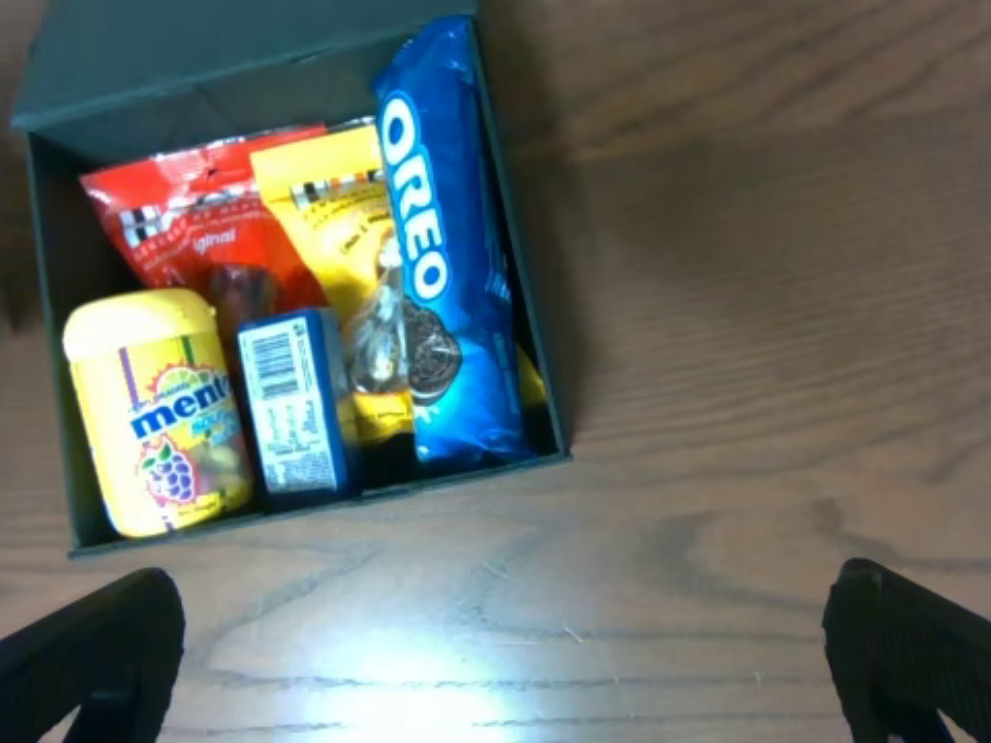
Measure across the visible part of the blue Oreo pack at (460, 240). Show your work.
Actual size ≈ 3.7 cm
Edges: (402, 248), (498, 236)
Apparent size = √((498 − 402)² + (248 − 236)²) = 97 px
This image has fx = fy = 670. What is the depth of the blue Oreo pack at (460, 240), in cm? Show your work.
Depth = focal length × actual size / apparent size = 670 × 3.7 / 97 = 25.6 cm
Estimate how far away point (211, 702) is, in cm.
32.3
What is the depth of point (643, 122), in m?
0.33
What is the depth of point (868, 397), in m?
0.31
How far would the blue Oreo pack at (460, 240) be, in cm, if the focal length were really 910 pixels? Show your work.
Depth = focal length × actual size / apparent size = 910 × 3.7 / 97 = 34.7 cm
